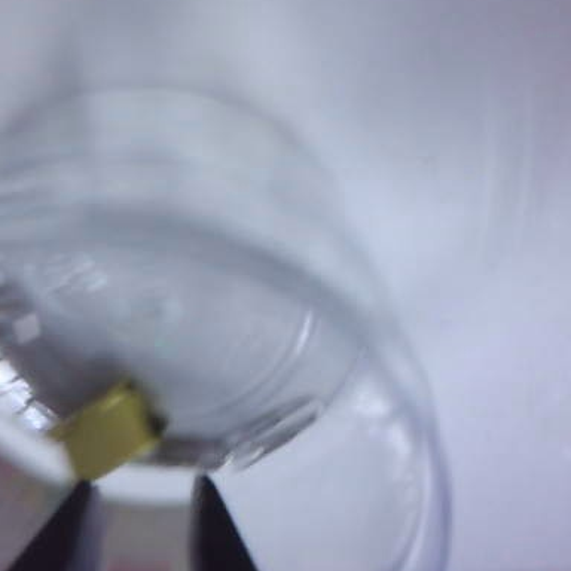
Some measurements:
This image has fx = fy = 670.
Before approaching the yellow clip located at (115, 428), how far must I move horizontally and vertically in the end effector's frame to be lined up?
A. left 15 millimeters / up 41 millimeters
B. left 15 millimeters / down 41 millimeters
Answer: B. left 15 millimeters / down 41 millimeters
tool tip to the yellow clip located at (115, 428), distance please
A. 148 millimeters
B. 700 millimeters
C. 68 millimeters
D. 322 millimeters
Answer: C. 68 millimeters
